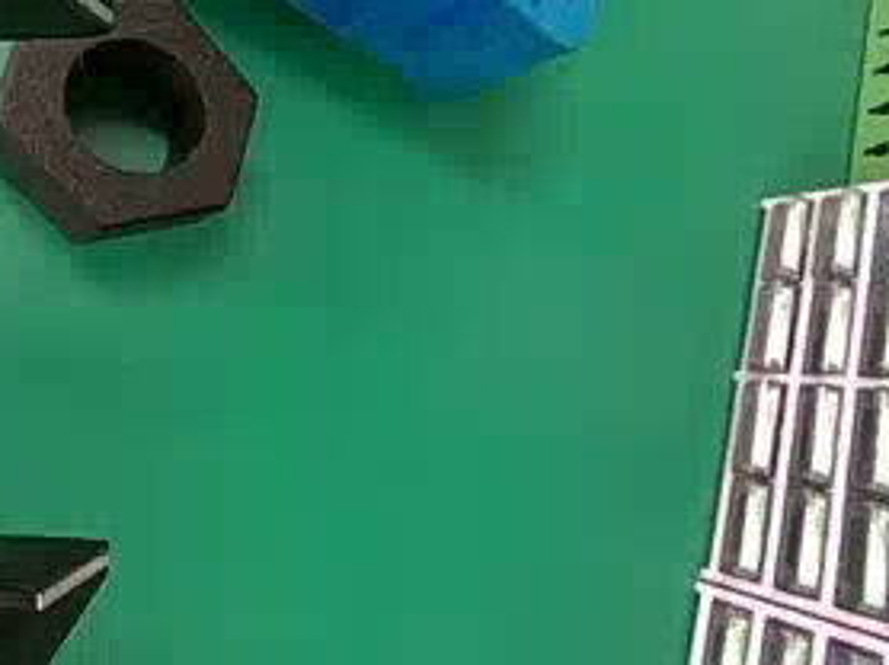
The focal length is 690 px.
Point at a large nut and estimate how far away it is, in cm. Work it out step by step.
Pixel: (103, 203)
Endpoints: (42, 206), (205, 43)
Size in the image = √((205 - 42)² + (206 - 43)²) = 231 px
Actual size ≈ 8.7 cm
Distance from the camera = focal length × actual size / size in the image = 690 × 8.7 / 231 = 26.0 cm
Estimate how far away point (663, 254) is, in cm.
52.7
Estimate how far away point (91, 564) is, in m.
0.135
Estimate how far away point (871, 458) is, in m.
0.474
